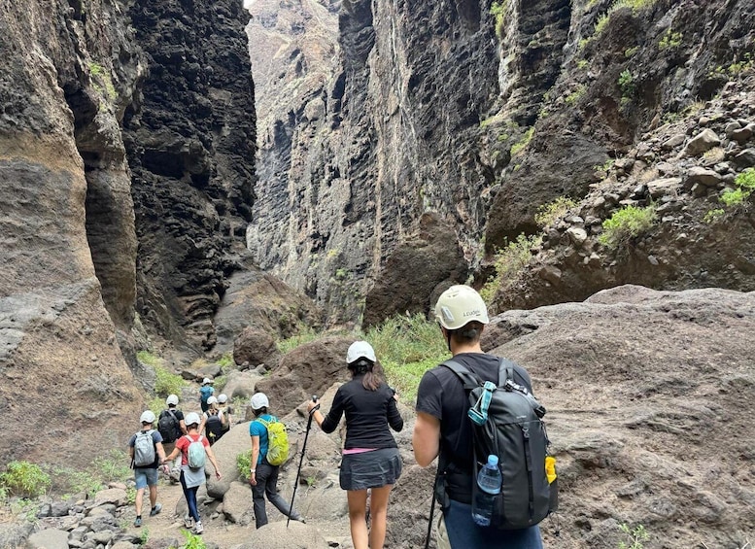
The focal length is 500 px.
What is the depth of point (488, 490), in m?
1.839
